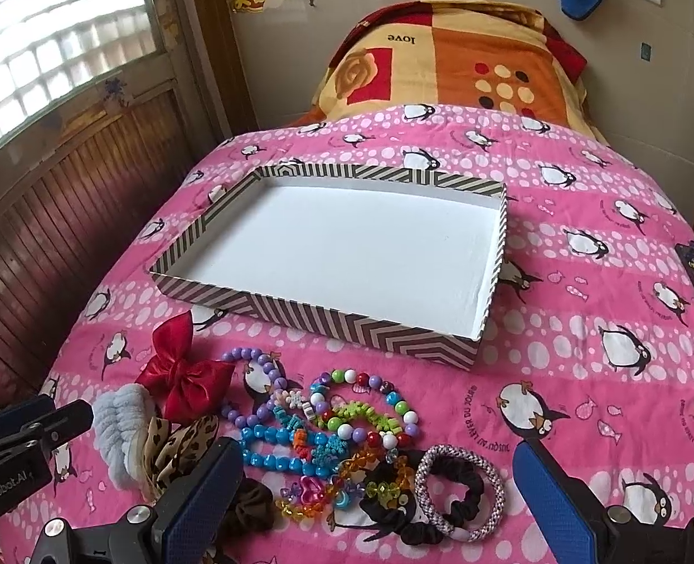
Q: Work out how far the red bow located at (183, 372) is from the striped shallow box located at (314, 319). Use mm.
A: 112 mm
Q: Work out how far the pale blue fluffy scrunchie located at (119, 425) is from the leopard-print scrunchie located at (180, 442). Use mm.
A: 64 mm
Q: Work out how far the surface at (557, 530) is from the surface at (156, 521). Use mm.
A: 103 mm
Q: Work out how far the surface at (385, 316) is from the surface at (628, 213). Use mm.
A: 359 mm
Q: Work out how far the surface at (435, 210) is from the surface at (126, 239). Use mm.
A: 586 mm
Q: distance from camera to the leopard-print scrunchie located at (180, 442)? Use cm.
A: 18.4 cm
